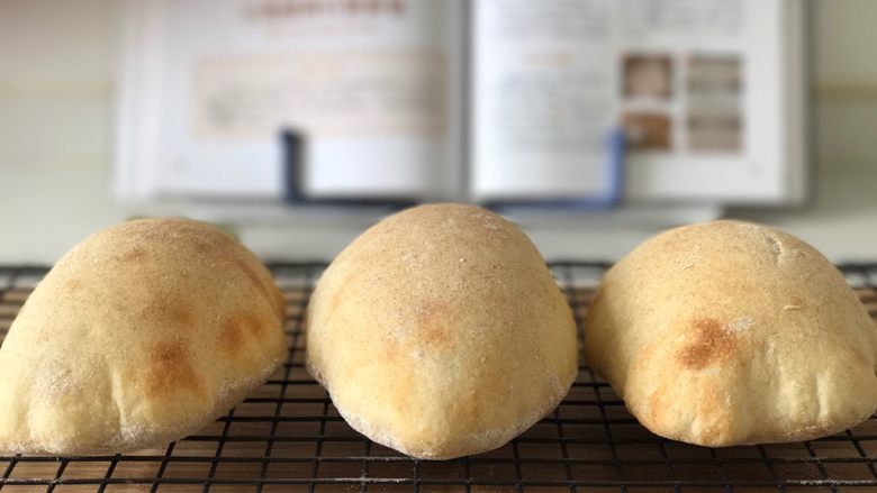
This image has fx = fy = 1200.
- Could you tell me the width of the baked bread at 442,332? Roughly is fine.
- about 110 mm
